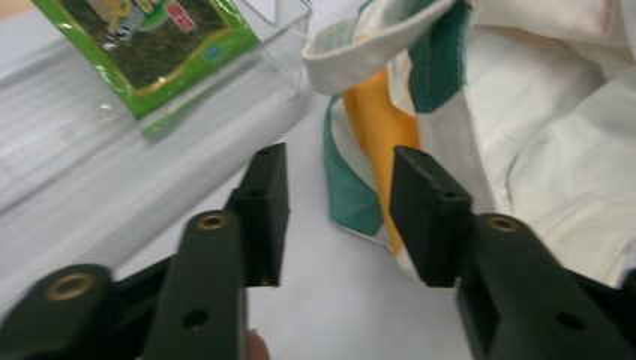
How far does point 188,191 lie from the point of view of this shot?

Point 188,191 sits 22.2 centimeters from the camera.

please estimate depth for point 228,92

The z-distance from the camera to point 228,92 is 25.6 centimeters.

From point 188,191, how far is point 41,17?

A string stretched from point 188,191 to point 41,17 would measure 20.0 centimeters.

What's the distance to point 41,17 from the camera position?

The camera is separated from point 41,17 by 26.3 centimeters.

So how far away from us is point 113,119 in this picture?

Seen from the camera, point 113,119 lies at a depth of 23.5 centimeters.

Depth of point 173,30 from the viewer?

Judging by eye, point 173,30 is 22.4 centimeters from the camera.

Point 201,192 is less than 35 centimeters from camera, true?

yes

